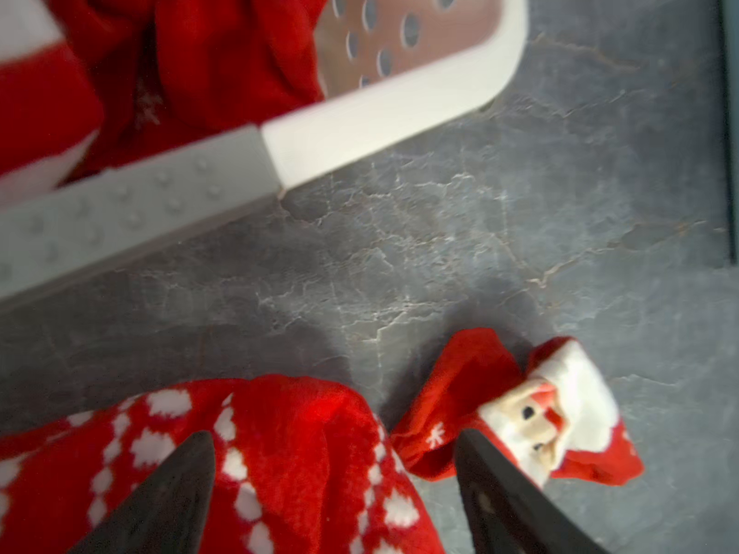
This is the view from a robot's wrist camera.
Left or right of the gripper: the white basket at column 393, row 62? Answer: Right.
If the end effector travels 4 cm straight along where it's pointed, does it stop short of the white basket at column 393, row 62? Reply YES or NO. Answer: YES.
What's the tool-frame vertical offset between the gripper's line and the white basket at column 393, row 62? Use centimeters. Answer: Up 9.9 cm.
